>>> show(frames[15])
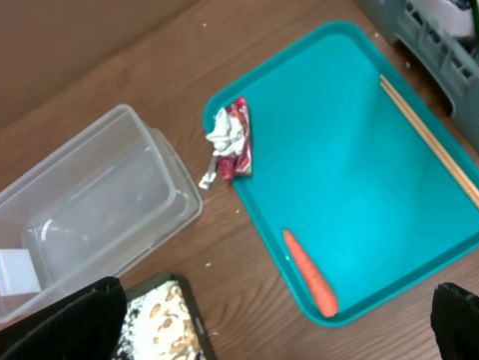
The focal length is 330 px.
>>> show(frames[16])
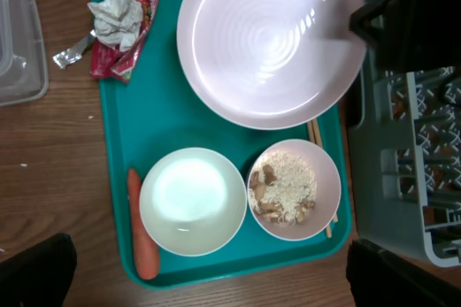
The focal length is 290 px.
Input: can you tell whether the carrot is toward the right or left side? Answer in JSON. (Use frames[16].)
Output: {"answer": "left"}
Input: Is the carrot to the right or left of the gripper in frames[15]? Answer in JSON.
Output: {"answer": "right"}
